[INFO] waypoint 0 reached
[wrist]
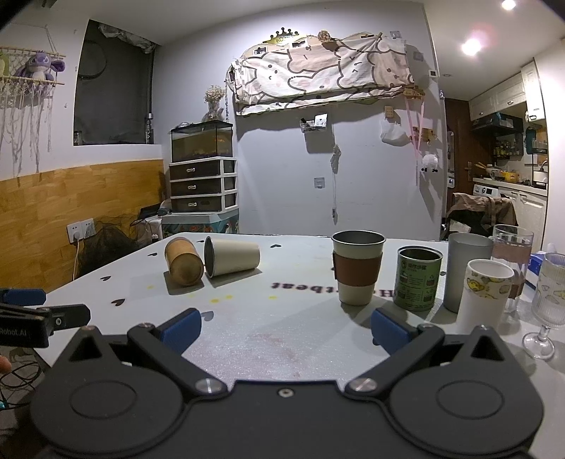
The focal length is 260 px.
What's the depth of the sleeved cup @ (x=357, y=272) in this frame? 367 mm
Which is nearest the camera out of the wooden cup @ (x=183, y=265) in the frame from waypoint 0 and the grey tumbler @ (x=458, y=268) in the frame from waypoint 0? the grey tumbler
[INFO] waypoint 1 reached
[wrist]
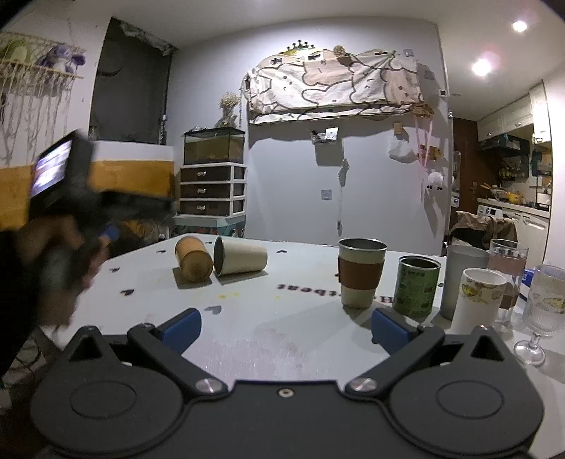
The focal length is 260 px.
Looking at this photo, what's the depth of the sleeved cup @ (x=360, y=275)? 390 mm
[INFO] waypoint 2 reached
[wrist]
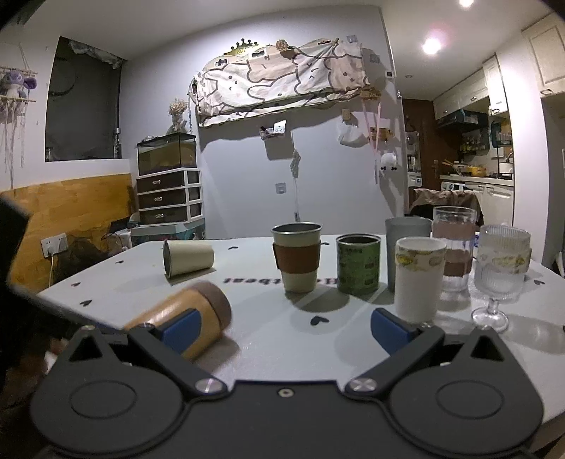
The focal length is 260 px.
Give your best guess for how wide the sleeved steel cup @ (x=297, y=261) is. 72 mm
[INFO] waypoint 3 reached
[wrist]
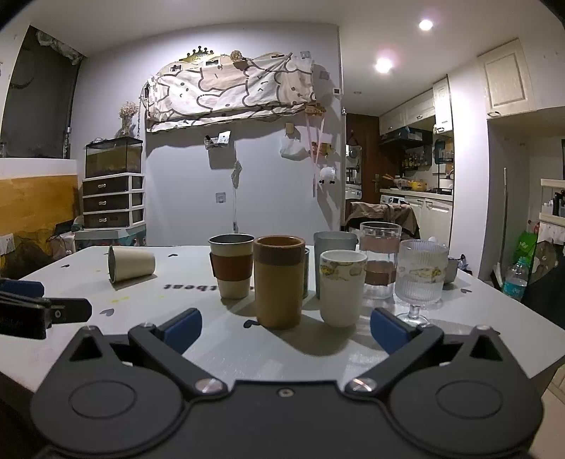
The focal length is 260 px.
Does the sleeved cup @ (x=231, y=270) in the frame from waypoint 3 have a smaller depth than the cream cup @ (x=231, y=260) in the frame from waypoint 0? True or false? true
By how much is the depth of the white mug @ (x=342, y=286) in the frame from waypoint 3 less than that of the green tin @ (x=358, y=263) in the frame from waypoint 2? 54 mm
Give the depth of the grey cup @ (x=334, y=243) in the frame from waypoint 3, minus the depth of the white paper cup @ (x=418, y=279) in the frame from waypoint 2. 143 mm
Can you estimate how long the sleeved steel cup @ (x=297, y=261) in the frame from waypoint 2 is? 120 mm
